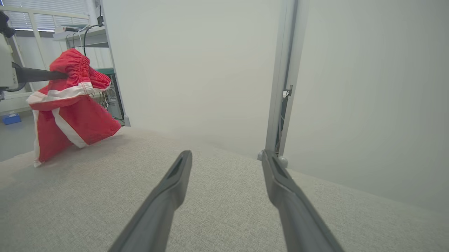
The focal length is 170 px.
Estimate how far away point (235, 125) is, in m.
0.69
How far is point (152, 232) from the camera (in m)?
0.06
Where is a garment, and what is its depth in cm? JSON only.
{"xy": [70, 116], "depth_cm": 36.0}
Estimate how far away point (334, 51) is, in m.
0.45
